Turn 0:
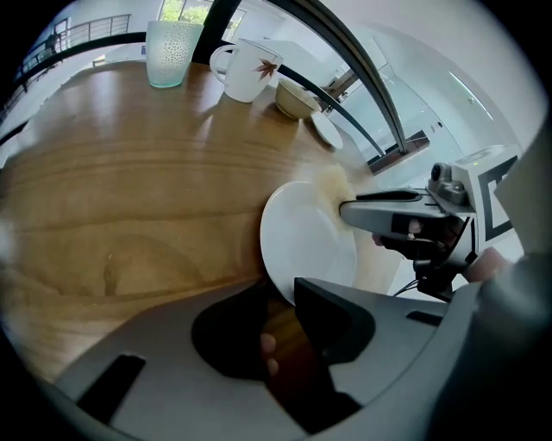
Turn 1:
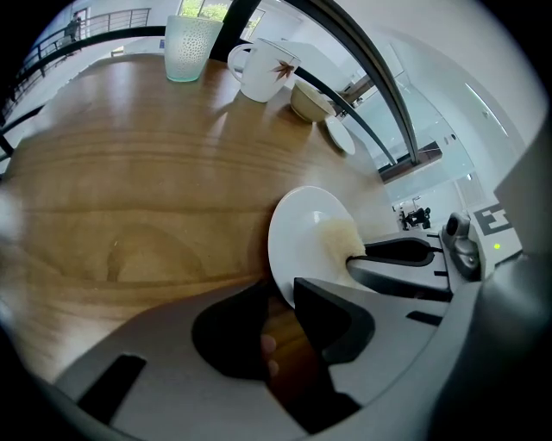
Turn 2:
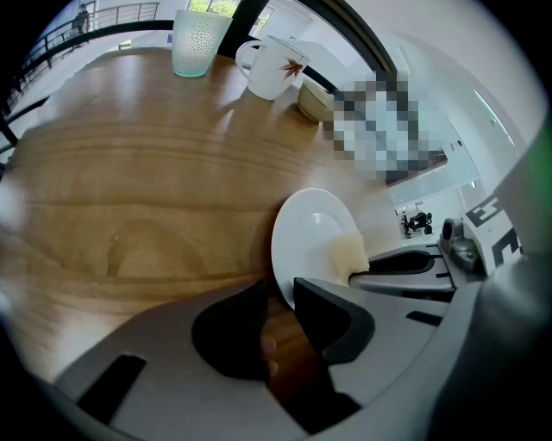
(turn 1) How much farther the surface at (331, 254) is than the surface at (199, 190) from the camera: 4.6 cm.
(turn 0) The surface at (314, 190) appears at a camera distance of 16.9 cm.
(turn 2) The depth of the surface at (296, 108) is 22.1 cm.
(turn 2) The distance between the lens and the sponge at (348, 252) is 13.4 cm.
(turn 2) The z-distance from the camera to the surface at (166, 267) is 7.1 cm.
